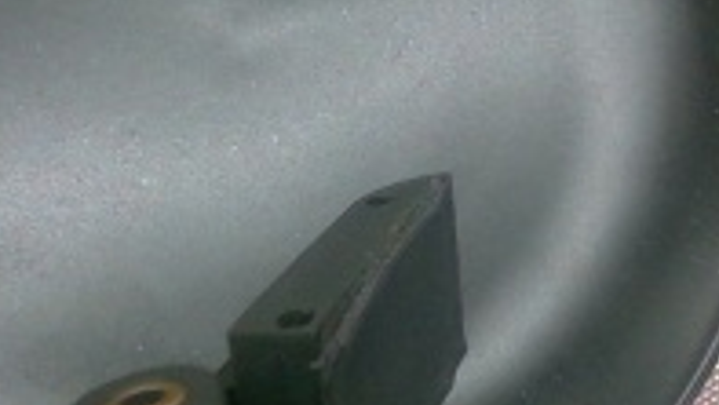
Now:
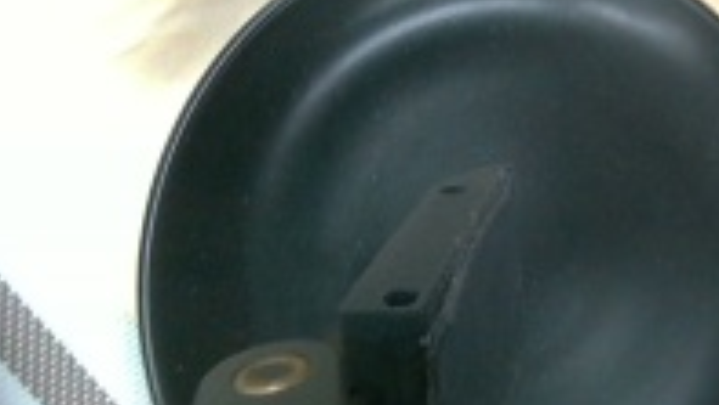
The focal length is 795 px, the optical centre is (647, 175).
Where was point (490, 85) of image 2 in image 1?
out of view
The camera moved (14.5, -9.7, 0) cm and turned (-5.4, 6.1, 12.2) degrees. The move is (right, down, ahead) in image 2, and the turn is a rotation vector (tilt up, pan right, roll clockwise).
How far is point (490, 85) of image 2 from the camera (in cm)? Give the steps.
Same point in image 1: out of view, so can't triangulate
Depth by eye: about 25.4 cm
